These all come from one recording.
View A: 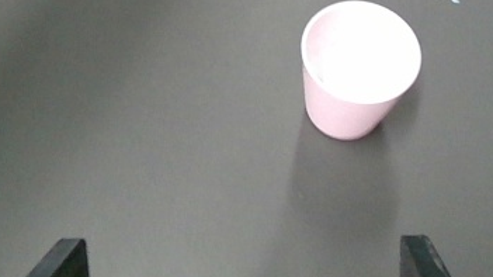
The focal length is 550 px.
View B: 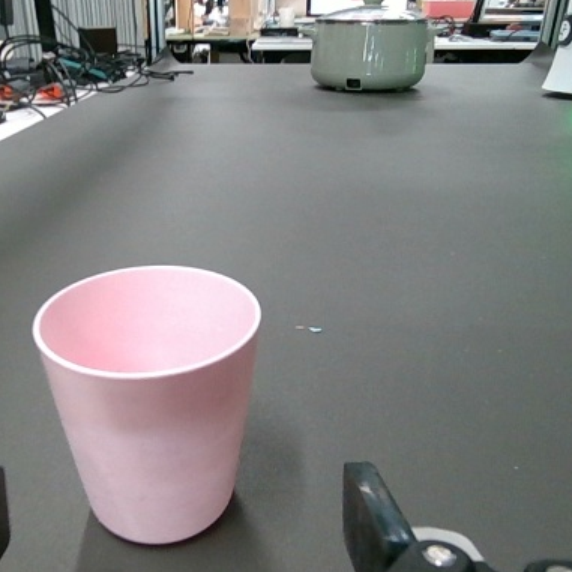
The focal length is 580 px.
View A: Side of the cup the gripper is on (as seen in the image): left
